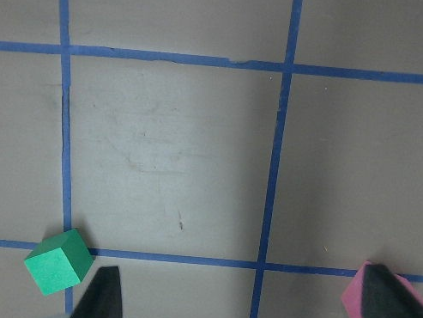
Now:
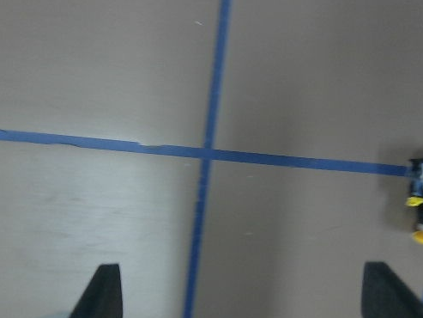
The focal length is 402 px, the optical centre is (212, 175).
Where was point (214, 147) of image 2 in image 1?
[294, 62]
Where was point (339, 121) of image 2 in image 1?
[406, 37]
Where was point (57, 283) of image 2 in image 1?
[156, 182]
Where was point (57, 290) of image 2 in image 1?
[156, 189]
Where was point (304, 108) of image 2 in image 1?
[376, 26]
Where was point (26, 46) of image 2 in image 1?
out of view
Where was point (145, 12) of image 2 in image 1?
out of view
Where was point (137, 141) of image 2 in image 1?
[228, 57]
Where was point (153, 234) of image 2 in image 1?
[238, 140]
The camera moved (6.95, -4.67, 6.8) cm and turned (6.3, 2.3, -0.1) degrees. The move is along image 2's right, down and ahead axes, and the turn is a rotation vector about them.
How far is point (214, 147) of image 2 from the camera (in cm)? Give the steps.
Same point in image 1: (294, 62)
Lens distortion: small
With the camera's turn undone = (294, 62) rotated by (-6.3, -2.3, 0.1) degrees = (276, 109)
Shift in x = 276 - 214 = 62 px
Pixels from centre = 276 - 212 = 64 px
Depth = (focal length * move right - pixels from centre * move ahead) / shift = (402 * 6.95 - 64 * 6.8) / 62 = (2793.9 - 435.2) / 62 = 2358.7 / 62 = 38.0 cm
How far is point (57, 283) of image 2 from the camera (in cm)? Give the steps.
Same point in image 1: (156, 182)
Lens distortion: small
With the camera's turn undone = (156, 182) rotated by (-6.3, -2.3, 0.1) degrees = (139, 227)
Shift in x = 139 - 57 = 82 px
Pixels from centre = 139 - 212 = -73 px
Depth = (focal length * move right - pixels from centre * move ahead) / shift = (402 * 6.95 - (-73) * 6.8) / 82 = (2793.9 - (-496.4)) / 82 = 3290.3 / 82 = 40.1 cm
